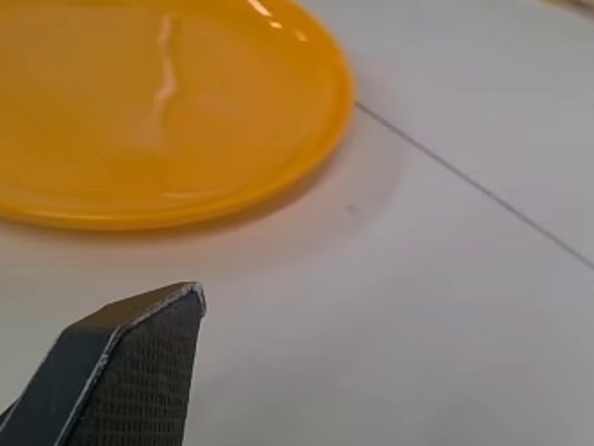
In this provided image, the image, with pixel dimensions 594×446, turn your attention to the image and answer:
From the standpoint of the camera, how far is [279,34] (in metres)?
0.351

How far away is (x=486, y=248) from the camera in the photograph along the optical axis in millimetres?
289

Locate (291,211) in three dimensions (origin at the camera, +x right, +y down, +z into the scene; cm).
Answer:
(-0.2, -0.4, 27.8)

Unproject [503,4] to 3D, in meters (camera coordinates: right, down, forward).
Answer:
(0.142, -0.150, 0.483)

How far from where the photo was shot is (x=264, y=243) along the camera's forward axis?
0.262m

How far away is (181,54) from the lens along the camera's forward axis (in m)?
0.347

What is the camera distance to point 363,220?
0.286 meters

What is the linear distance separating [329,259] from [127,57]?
0.150 meters

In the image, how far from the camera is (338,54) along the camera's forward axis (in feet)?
1.092

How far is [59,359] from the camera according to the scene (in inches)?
2.82

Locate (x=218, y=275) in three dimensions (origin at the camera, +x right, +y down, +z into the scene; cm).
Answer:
(-2.7, 1.8, 24.4)

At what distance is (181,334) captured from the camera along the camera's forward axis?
0.299 ft

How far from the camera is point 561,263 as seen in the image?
0.955ft
